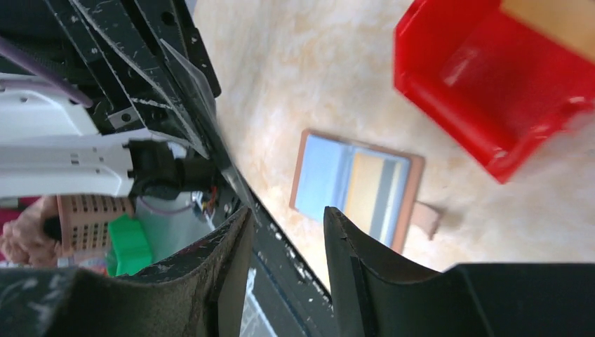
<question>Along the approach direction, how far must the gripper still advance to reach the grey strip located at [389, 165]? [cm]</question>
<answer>11.3 cm</answer>
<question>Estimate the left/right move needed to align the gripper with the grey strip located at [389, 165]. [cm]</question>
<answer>9.4 cm to the right</answer>
